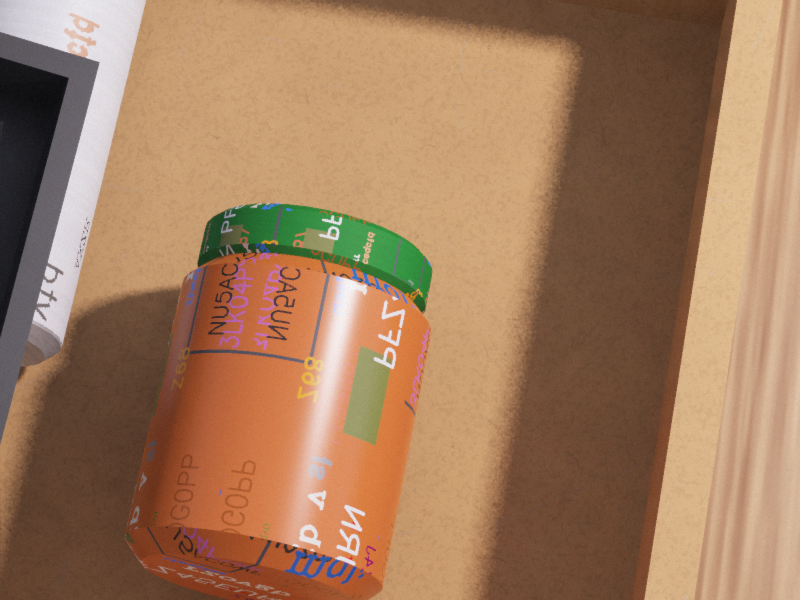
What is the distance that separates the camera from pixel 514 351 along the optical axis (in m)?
0.704

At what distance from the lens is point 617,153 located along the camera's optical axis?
724mm

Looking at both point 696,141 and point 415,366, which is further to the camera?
point 696,141

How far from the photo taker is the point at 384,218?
71.9 cm

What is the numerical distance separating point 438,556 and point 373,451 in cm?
6.4

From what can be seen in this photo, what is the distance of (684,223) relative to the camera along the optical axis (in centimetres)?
71.6

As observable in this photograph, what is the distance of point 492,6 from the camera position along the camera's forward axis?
741mm

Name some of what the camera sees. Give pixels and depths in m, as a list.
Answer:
- jar [284, 408]: 0.624 m

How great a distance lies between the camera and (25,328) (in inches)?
24.73

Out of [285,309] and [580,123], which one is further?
[580,123]

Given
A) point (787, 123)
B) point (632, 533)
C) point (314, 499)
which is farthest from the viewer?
point (787, 123)

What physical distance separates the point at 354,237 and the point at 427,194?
81 millimetres

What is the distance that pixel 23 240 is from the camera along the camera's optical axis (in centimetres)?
64.3

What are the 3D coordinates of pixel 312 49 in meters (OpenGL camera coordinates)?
(-0.028, 0.080, -0.738)

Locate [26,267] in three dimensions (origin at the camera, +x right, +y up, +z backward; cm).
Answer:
(-10.2, 0.9, -63.2)

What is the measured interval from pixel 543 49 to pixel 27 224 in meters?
0.185

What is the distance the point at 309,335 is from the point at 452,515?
0.089m

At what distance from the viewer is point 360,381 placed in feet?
2.077
